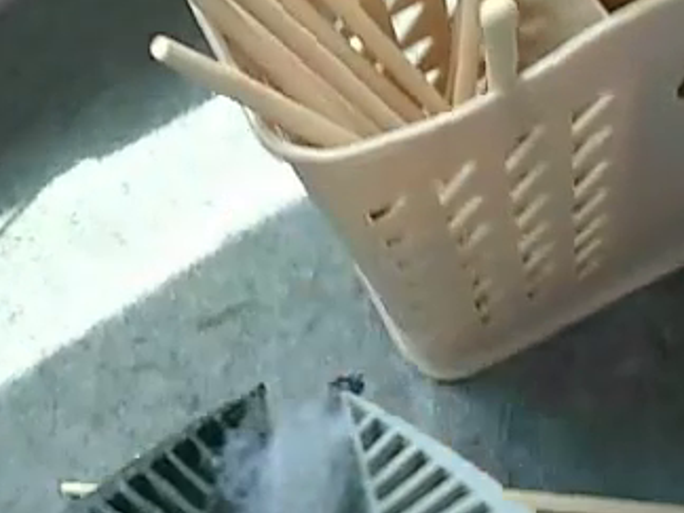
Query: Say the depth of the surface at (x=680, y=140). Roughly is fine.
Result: approximately 23 cm
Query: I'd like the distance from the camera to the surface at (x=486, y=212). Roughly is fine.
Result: approximately 22 cm
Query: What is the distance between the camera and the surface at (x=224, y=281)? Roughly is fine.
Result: approximately 35 cm
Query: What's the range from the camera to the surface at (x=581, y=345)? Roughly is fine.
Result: approximately 31 cm
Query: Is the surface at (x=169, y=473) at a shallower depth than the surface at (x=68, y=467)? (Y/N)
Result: Y
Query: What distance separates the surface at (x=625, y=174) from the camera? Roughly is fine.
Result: approximately 24 cm
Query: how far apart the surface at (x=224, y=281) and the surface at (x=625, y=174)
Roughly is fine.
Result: approximately 17 cm
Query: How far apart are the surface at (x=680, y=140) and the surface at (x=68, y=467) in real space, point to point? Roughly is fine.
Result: approximately 23 cm
